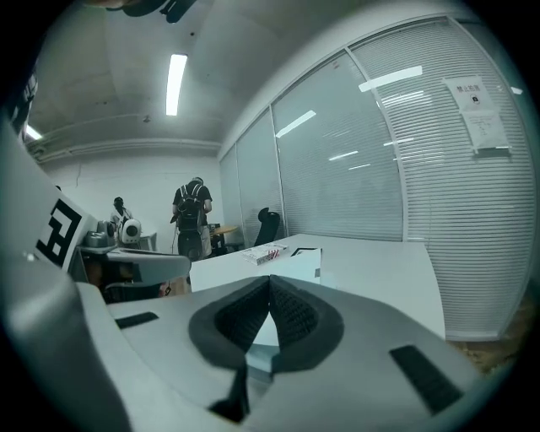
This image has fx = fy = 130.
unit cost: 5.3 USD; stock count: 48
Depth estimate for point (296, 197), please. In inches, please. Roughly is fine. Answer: 49
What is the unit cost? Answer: 5.3 USD
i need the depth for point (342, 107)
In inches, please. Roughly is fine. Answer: 29
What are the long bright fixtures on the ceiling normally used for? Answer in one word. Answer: Lighting
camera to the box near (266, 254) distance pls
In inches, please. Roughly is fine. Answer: 26
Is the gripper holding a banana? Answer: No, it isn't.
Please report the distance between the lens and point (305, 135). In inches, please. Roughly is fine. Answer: 42
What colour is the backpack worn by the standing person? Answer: Black
